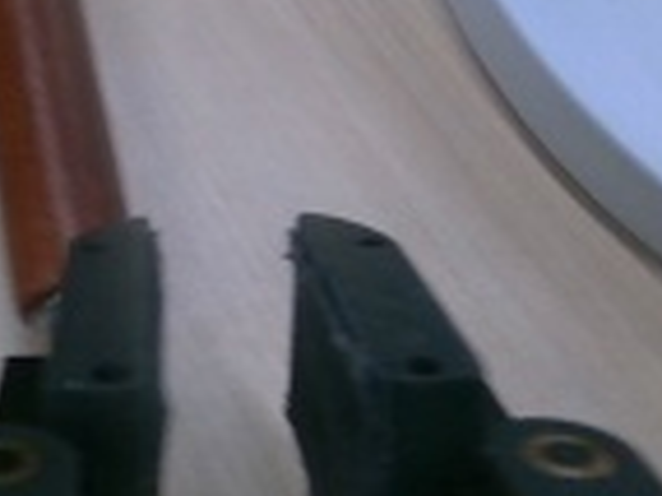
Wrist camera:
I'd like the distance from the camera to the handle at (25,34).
about 137mm
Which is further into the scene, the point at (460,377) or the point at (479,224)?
the point at (479,224)
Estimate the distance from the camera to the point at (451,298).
about 144mm
